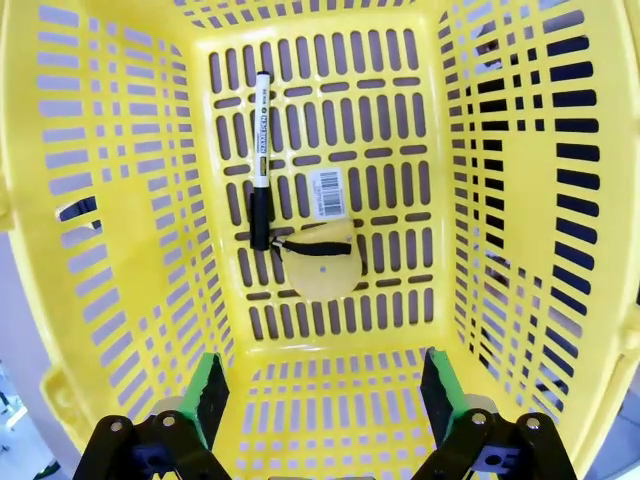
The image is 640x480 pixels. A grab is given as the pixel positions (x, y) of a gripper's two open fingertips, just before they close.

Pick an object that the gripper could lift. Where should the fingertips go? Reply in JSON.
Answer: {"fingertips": [[251, 254], [357, 215]]}

